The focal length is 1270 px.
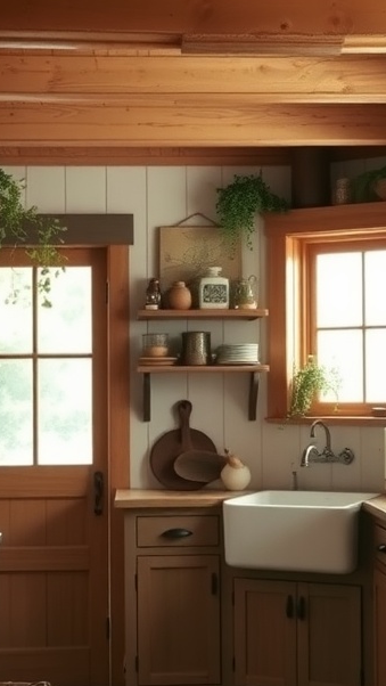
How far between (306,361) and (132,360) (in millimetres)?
844

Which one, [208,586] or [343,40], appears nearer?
[343,40]

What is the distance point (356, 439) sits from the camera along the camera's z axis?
233 inches

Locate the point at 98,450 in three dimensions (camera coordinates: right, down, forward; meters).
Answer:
(-0.46, 0.52, 6.22)

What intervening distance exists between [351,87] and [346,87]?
0.7 inches

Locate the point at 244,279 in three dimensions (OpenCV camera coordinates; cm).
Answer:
(25, -30, 612)

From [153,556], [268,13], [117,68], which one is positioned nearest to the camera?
[268,13]

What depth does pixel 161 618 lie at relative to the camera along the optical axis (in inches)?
221

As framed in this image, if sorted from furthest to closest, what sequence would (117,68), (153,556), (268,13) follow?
(153,556)
(117,68)
(268,13)

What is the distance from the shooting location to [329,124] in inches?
211

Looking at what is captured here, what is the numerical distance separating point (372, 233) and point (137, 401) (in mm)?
1391

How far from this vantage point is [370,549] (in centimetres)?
522

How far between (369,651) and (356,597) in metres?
0.22

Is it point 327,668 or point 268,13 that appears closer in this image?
point 268,13

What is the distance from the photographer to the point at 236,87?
4.75m

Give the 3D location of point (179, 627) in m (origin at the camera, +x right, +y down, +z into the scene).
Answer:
(-0.06, 1.25, 5.61)

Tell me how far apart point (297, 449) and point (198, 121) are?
67.3 inches

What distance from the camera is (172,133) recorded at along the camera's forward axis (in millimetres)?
5249

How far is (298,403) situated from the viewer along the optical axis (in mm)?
5987

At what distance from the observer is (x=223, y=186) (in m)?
6.20

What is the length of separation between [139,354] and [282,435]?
80 centimetres

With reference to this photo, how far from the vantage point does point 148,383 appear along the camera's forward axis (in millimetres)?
6076

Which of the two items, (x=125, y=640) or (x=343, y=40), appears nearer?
(x=343, y=40)
